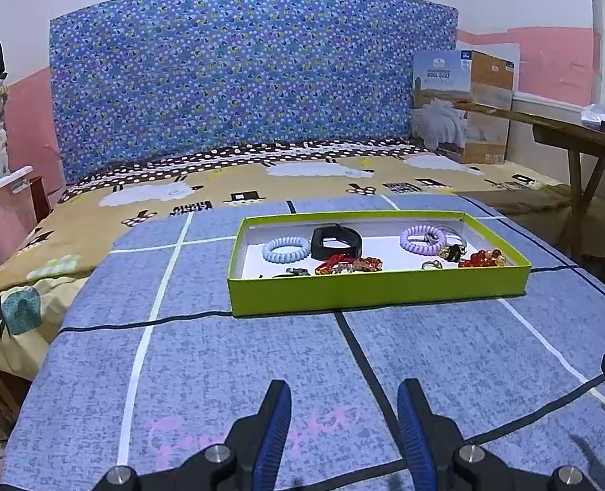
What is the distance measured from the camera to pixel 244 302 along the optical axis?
265mm

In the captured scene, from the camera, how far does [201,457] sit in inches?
2.70

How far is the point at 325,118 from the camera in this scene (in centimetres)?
151.4

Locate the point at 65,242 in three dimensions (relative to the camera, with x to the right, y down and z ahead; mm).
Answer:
(-531, -30, 628)

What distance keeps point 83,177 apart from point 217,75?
72.7 cm

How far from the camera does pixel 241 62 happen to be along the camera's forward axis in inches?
51.73

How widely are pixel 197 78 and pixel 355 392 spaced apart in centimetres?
145.8

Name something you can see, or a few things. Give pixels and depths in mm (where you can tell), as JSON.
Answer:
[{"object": "pale blue coil band", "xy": [285, 250]}, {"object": "blue cover", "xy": [319, 423], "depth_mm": 172}, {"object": "lilac coil band", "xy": [422, 239]}, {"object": "black wristband", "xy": [337, 242]}, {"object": "blue dotted headboard", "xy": [248, 82], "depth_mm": 1361}, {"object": "cardboard box", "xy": [464, 104], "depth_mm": 679}]

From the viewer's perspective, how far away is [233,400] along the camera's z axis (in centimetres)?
19.0

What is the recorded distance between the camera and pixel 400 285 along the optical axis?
0.27m

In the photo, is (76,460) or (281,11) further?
(281,11)

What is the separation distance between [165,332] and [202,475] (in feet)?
0.69

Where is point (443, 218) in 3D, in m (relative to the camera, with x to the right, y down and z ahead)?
(0.177, -0.038, 0.407)

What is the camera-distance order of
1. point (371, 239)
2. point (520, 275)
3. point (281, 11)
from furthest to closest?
point (281, 11)
point (371, 239)
point (520, 275)

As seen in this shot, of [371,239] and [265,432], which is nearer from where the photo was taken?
[265,432]

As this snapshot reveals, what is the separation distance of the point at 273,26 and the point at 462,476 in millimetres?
1605

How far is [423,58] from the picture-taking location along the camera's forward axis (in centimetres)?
137.5

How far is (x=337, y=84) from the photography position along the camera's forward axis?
4.786 feet
